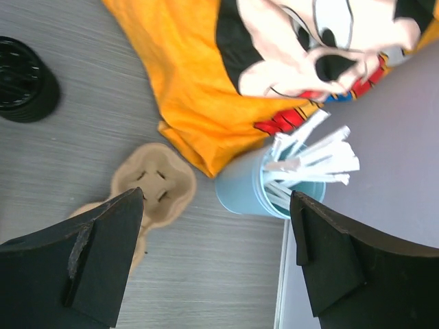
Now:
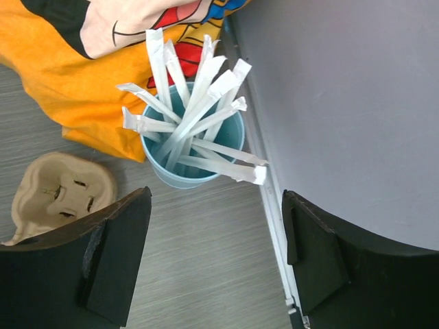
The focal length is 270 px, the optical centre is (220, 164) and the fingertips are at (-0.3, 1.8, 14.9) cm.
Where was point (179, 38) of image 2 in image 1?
[297, 105]
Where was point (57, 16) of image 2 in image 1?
[231, 55]
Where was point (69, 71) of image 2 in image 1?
[212, 92]
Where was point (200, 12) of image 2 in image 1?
[322, 98]
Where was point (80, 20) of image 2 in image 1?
[245, 66]
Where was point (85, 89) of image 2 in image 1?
[212, 108]
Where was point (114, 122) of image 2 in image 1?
[215, 140]
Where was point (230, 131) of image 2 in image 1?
[306, 189]
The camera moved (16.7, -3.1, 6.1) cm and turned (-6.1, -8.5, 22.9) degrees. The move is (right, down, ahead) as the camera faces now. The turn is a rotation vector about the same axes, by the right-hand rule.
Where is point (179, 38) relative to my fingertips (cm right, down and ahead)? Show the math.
Same point in image 1: (297, 105)
Lens distortion: small
Without the rotation = (297, 105) rotated by (6.1, 8.5, -22.9) degrees = (307, 35)
Disparity in x = 307 - 179 = 128 px
Pixels from centre = 307 - 220 = 87 px
Depth = (focal length · move right - pixels from centre · move ahead) / disparity = (270 · 16.7 - 87 · 6.1) / 128 = (4509 - 530.7) / 128 = 3978.3 / 128 = 31.1 cm
Right of the camera ≈ -4.8 cm
Down from the camera ≈ -14.7 cm
From the fingertips = (right, down, depth) - fingertips = (-4.8, -14.7, 31.1) - (-0.3, 1.8, 14.9) = (-4.5, -16.5, 16.2) cm
Between the fingers? no
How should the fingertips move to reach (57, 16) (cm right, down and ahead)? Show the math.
Same point in image 1: (231, 55)
Lens distortion: small
Without the rotation = (231, 55) rotated by (6.1, 8.5, -22.9) degrees = (220, 16)
Disparity in x = 220 - 57 = 163 px
Pixels from centre = 220 - 220 = 0 px
Depth = (focal length · move right - pixels from centre · move ahead) / disparity = (270 · 16.7 - 0 · 6.1) / 163 = (4509 - 0) / 163 = 4509 / 163 = 27.7 cm
Right of the camera ≈ -17.0 cm
Down from the camera ≈ -15.4 cm
From the fingertips = (right, down, depth) - fingertips = (-17.0, -15.4, 27.7) - (-0.3, 1.8, 14.9) = (-16.7, -17.2, 12.8) cm
Between the fingers? no
